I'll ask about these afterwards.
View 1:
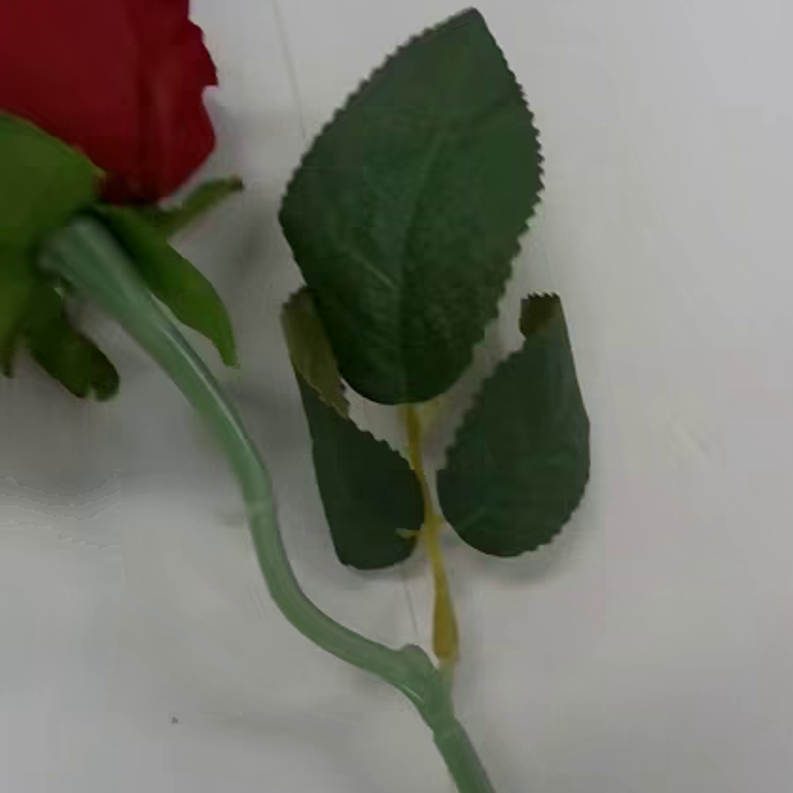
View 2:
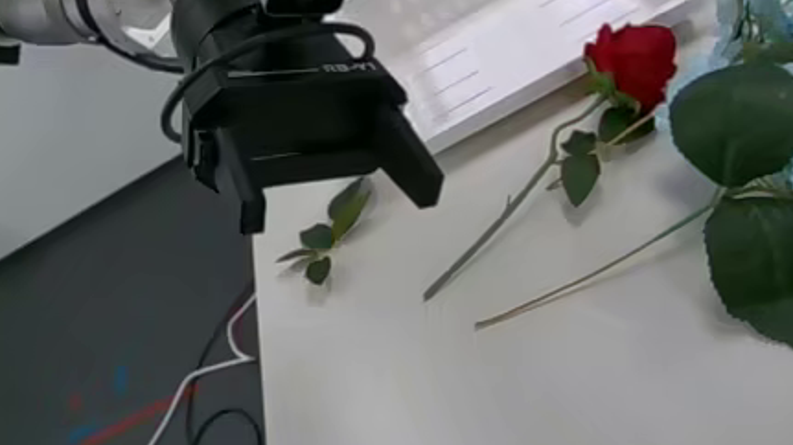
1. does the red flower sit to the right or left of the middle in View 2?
right
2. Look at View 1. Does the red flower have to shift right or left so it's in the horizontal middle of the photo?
right
